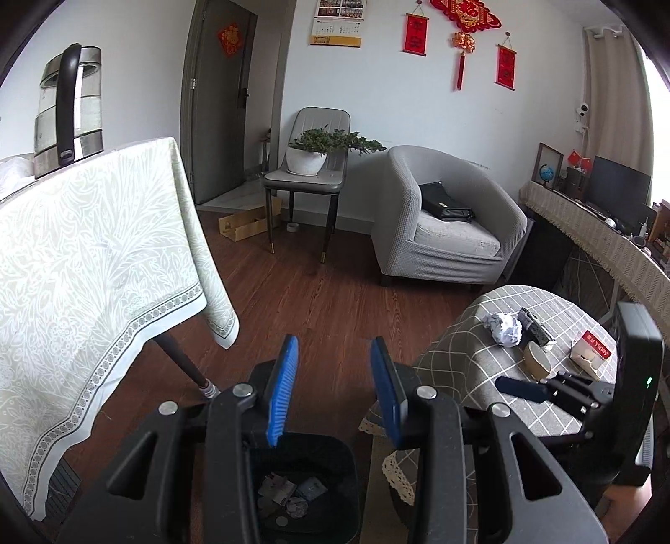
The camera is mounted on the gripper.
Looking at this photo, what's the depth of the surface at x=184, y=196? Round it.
Looks like 34 centimetres.

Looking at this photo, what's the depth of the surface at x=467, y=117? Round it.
Looks like 122 centimetres.

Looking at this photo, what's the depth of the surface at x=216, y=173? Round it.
Looks like 213 centimetres.

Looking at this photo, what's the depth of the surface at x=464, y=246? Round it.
Looks like 105 centimetres.

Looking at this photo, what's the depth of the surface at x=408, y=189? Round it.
Looks like 92 centimetres.

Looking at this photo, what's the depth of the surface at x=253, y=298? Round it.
Looks like 110 centimetres.

